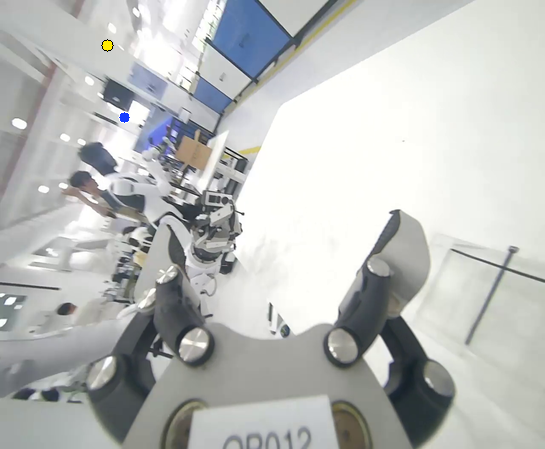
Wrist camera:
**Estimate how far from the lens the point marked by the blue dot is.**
4.58 m

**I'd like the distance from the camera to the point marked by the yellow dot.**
3.60 m

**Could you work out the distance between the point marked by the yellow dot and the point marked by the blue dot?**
1.40 m

